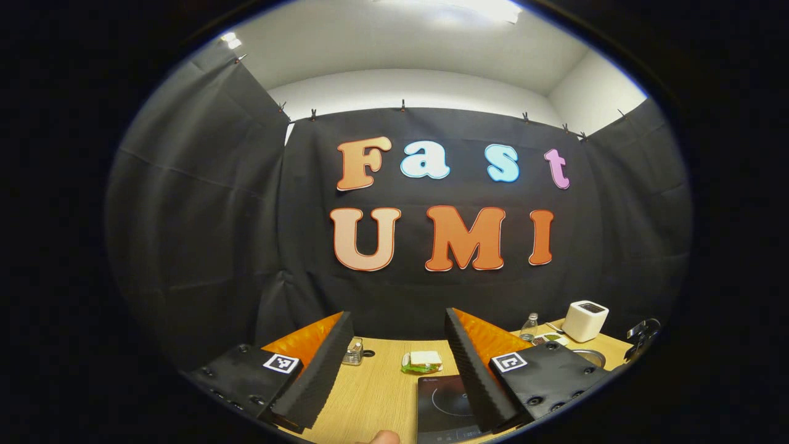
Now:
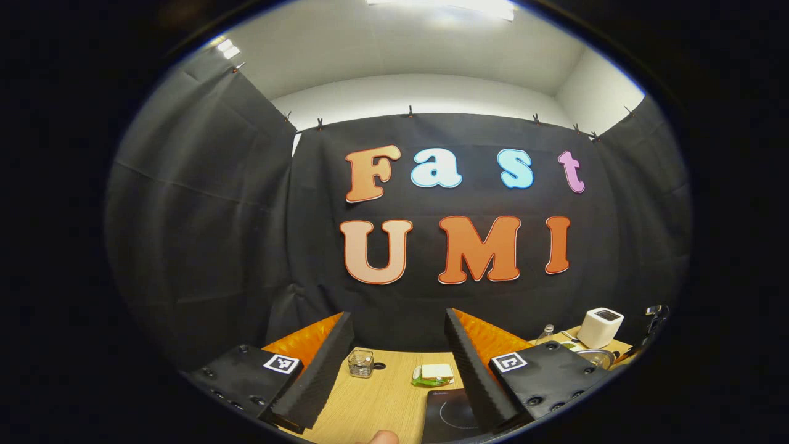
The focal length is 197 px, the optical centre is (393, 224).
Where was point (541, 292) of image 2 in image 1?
[525, 282]
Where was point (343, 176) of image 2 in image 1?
[334, 165]
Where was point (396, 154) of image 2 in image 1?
[386, 145]
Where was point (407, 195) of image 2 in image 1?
[396, 185]
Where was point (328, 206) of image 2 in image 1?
[318, 194]
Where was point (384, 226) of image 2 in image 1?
[374, 213]
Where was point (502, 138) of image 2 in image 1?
[490, 134]
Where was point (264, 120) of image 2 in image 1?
[260, 109]
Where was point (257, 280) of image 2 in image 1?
[248, 266]
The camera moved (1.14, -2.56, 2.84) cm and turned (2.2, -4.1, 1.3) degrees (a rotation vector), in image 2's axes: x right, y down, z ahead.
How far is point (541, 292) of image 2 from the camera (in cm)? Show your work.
In image 1: (525, 282)
Lens distortion: too large to triangulate
Depth ≈ 66.9 cm
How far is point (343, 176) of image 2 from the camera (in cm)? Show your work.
In image 1: (334, 165)
Lens distortion: too large to triangulate
Depth ≈ 94.0 cm
